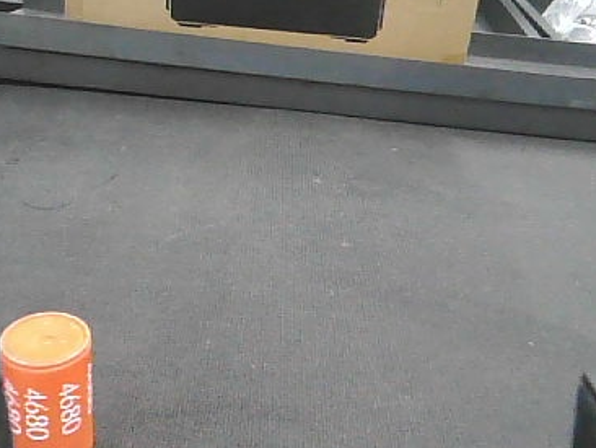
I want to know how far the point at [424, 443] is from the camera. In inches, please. 19.9
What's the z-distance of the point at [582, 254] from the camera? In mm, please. 729
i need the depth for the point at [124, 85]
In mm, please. 925
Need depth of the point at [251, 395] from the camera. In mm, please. 526
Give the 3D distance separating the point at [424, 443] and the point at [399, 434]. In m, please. 0.016
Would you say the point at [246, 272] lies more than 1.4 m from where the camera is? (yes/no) No
